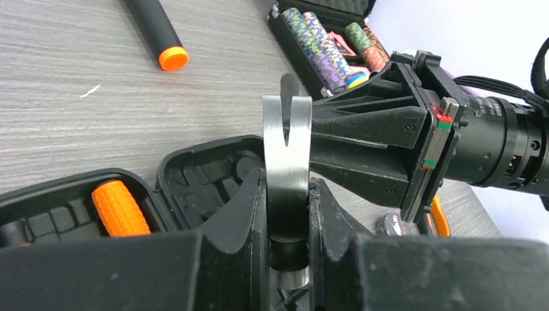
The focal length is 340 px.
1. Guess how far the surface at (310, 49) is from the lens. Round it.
The surface at (310, 49) sits about 0.55 m away.
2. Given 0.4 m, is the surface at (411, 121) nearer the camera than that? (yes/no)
yes
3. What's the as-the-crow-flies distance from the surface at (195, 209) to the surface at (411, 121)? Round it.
Somewhere around 0.21 m.
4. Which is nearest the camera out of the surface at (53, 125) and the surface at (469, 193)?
The surface at (53, 125) is nearer.
